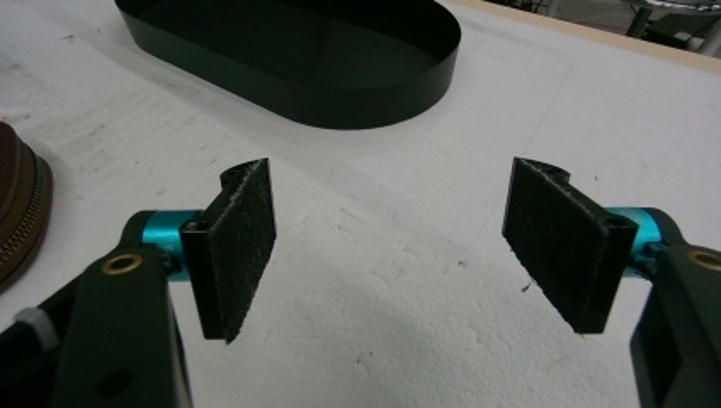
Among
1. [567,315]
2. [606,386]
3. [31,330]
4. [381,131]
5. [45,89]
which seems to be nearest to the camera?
[31,330]

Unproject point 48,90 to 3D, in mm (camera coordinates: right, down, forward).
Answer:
(-221, -80, 260)

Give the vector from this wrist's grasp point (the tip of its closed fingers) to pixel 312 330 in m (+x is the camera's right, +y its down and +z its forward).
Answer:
(-0.028, 0.045, 0.037)

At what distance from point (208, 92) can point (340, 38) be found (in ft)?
0.394

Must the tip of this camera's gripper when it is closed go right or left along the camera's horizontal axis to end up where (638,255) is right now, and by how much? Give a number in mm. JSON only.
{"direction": "right", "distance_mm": 50}

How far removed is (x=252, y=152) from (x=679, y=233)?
19.5 cm

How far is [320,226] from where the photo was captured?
18.2 centimetres

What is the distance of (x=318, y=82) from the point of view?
0.265 meters

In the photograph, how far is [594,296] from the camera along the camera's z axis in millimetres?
76

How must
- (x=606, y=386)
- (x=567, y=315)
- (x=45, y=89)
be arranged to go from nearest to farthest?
1. (x=567, y=315)
2. (x=606, y=386)
3. (x=45, y=89)

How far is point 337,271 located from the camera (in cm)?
16.6

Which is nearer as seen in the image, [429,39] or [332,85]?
[332,85]

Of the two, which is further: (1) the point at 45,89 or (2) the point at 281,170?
(1) the point at 45,89

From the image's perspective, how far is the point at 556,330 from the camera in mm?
148

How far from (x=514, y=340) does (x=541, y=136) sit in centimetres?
13.4

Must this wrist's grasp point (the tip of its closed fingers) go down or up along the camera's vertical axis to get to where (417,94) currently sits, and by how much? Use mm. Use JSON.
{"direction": "up", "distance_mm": 73}

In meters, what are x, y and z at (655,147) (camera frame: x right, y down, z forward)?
(0.177, -0.034, 0.220)

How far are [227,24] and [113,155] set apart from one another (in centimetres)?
17.3

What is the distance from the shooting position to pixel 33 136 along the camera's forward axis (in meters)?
0.228

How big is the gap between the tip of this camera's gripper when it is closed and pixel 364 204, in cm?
7.9

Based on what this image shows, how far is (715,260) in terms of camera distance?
0.068 meters

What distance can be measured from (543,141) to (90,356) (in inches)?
9.24

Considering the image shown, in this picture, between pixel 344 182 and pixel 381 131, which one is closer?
pixel 344 182

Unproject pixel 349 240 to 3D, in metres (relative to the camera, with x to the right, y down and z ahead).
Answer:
(-0.005, 0.018, 0.177)

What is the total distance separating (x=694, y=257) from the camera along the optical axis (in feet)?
0.224

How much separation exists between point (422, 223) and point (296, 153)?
0.085m

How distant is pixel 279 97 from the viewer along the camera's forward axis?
0.228 meters
